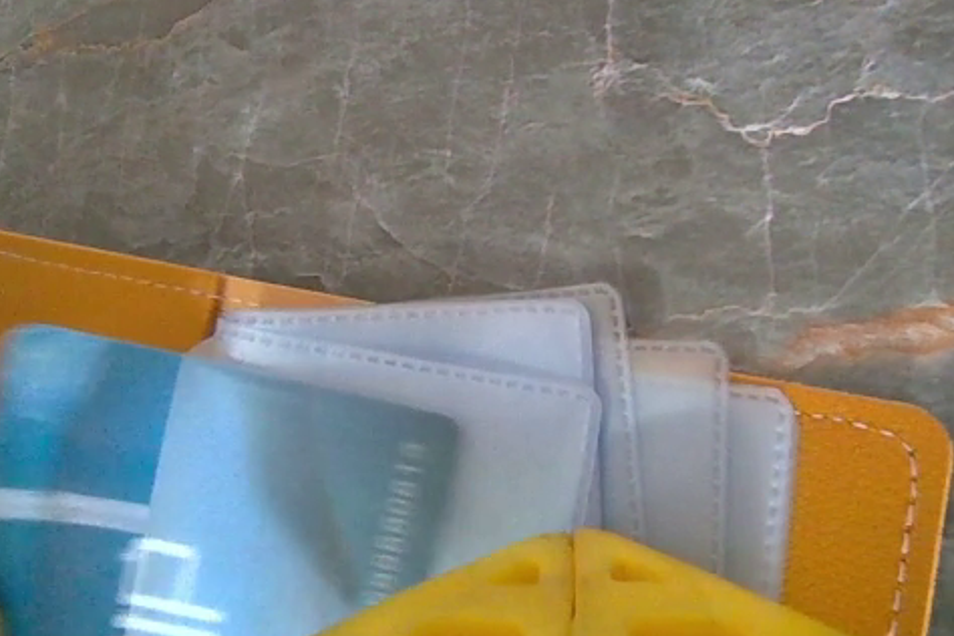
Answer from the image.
Operator: Starting from the current fingertip position, how should the arm move in the gripper frame to reach the light blue card @ (69, 486)? I need it in inches. Leave out the unit. Positive means right and up and forward.
Robot: -2.3, +0.5, +0.0
